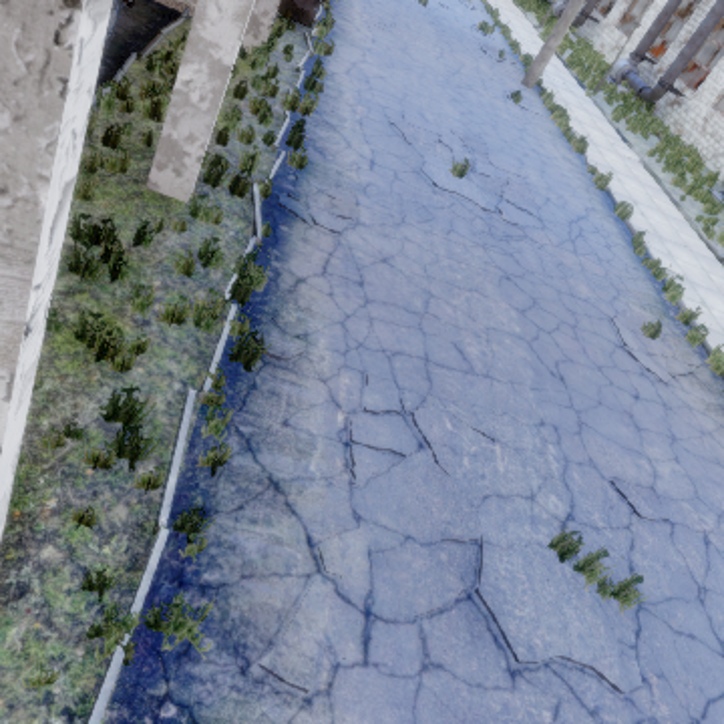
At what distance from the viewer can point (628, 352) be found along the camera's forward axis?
11.2 meters

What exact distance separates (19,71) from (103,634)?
13.5 ft

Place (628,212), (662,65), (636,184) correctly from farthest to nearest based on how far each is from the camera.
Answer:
(662,65) → (636,184) → (628,212)

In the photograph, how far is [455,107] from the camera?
57.1 ft

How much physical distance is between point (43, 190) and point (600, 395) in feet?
29.9

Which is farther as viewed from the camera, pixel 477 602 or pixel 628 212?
pixel 628 212

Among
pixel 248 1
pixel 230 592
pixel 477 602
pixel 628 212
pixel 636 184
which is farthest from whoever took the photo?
pixel 636 184

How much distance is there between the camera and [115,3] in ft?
34.2

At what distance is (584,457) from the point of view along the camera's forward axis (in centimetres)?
869

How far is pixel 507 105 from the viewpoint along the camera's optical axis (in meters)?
19.9

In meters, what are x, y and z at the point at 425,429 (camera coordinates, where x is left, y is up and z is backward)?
(-0.72, -0.71, -7.62)

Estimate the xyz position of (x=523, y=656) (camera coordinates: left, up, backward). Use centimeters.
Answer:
(-141, -252, -614)

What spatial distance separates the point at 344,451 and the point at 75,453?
2.65 m

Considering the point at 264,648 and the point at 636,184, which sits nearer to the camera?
the point at 264,648

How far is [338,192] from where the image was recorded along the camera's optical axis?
35.8ft

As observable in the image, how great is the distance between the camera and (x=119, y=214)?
318 inches

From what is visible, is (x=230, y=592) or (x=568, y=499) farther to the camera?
(x=568, y=499)

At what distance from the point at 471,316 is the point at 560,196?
24.3 feet

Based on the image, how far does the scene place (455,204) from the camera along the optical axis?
499 inches

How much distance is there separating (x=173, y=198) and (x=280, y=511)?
4.91 m

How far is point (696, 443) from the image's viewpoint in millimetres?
10119

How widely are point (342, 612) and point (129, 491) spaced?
2072mm

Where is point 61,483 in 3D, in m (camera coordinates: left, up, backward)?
(2.48, -0.95, -5.46)
